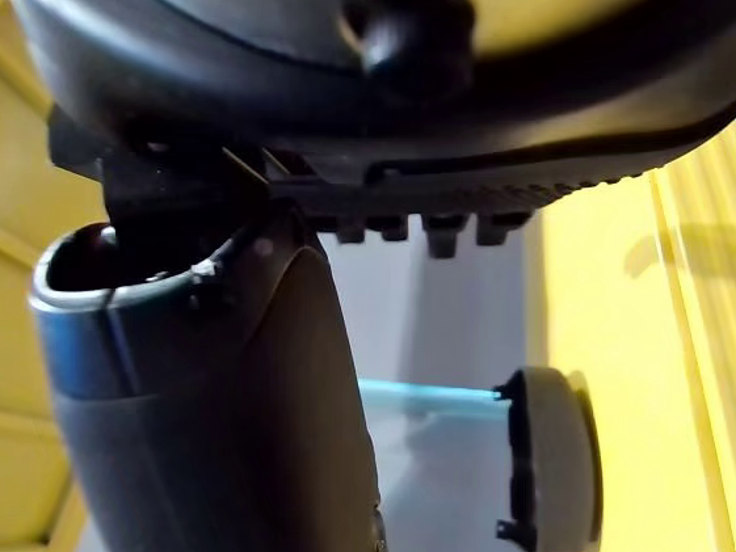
Of the spot at pixel (732, 290) and the spot at pixel (490, 173), the camera is farther from the spot at pixel (732, 290).
From the viewpoint of this photo, the spot at pixel (307, 534) is 7.0 centimeters away.
The scene depth at the spot at pixel (331, 293) is 8.2 centimeters.
A straight line from the spot at pixel (490, 173) to the spot at pixel (331, 293) would be 3.8 centimeters long.
The image puts the spot at pixel (491, 182) at a depth of 7.3 centimeters.
